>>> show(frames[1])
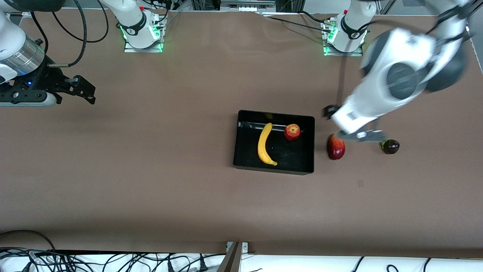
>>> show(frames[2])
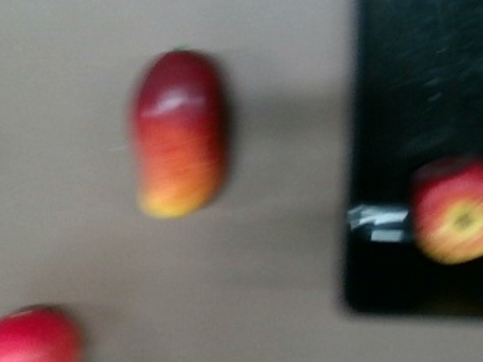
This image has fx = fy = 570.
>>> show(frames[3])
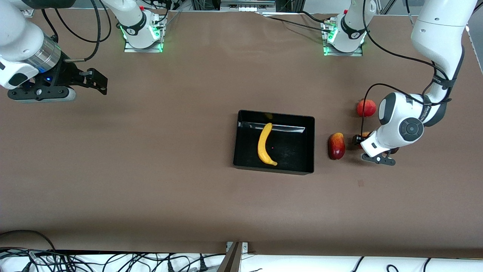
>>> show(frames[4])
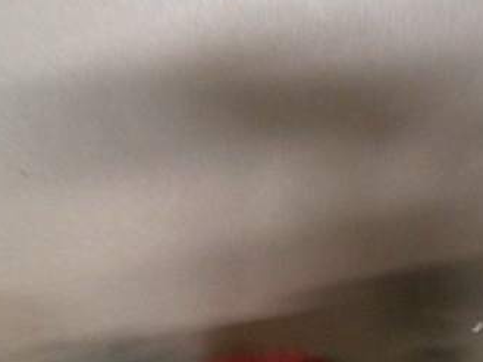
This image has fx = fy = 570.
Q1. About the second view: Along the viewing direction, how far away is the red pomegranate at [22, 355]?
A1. approx. 0.456 metres

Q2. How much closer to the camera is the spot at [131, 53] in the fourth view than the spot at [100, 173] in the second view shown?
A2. 0.314 metres

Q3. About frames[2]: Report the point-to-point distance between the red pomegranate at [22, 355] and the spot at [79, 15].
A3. approx. 0.262 metres

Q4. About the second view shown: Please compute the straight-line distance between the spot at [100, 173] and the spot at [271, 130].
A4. approx. 0.140 metres

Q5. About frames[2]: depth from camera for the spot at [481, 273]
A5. approx. 0.397 metres

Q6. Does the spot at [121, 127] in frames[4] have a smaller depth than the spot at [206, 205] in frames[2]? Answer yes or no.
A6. yes

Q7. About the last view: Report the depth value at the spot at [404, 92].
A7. approx. 0.139 metres

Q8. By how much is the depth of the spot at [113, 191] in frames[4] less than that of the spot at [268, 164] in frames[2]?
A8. 0.279 metres

